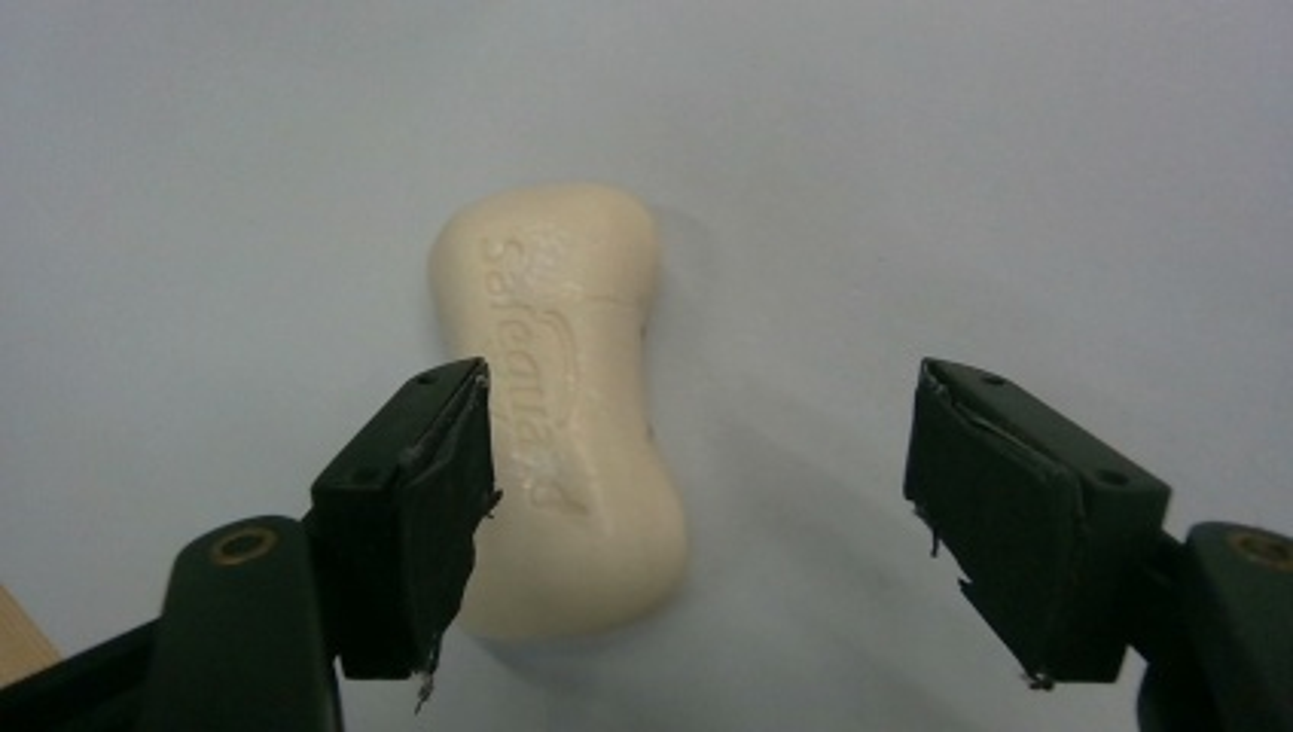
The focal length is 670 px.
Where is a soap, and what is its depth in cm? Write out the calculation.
Position in the image: (544, 254)
Opposite edges: (538, 187), (578, 633)
Span in the image = √((578 − 538)² + (633 − 187)²) = 448 px
Real span ≈ 9.0 cm
Depth = focal length × real span / span in the image = 670 × 9.0 / 448 = 13.5 cm
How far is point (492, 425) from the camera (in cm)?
12.3
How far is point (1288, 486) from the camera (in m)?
0.136
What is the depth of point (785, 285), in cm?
16.0
